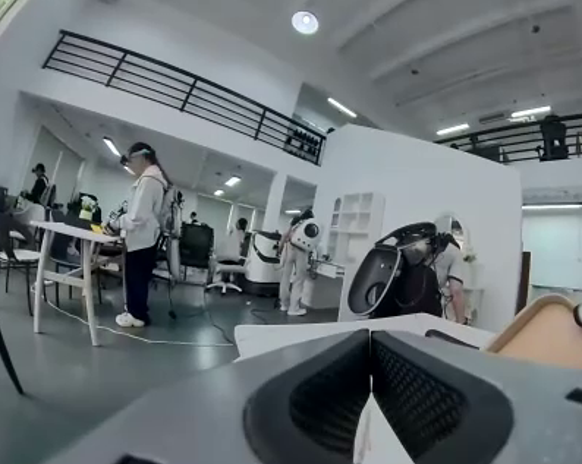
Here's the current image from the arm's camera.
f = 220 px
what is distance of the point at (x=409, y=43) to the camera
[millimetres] Its depth is about 3806 millimetres.
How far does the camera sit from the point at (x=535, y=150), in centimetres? I'd estimate 210.2 centimetres.
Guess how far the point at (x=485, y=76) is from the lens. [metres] That's 3.358 metres.
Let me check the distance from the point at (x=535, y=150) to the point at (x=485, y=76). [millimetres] roughly 2928 millimetres
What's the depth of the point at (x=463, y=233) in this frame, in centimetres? Roughly 184.1 centimetres.
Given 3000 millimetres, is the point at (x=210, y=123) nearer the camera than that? No
